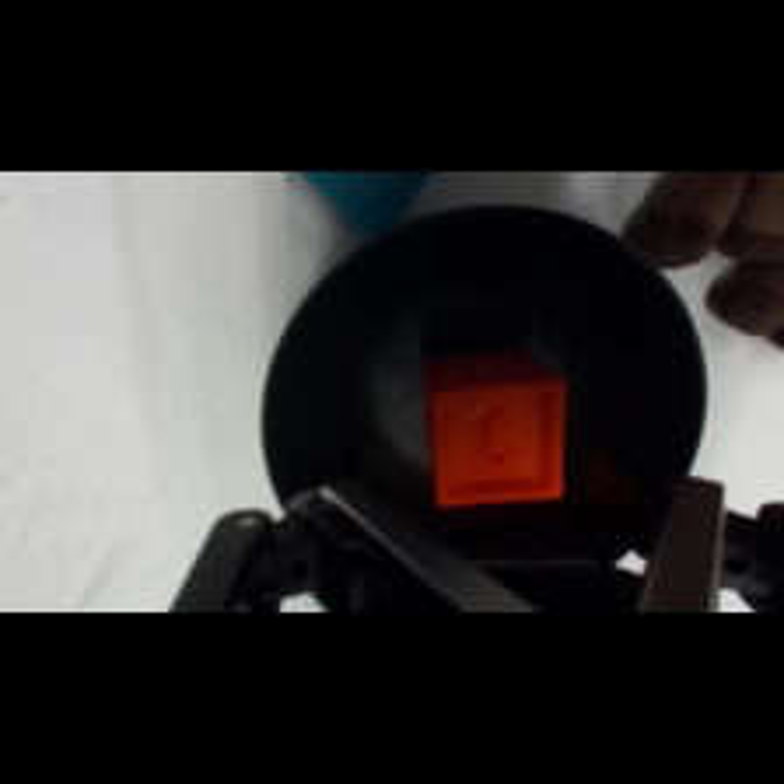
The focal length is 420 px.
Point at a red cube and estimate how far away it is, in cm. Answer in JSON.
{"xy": [498, 432], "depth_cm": 18.0}
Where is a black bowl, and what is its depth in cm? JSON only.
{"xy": [334, 351], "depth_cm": 19.6}
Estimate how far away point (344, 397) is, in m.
0.216
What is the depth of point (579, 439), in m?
0.220
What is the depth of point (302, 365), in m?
0.176
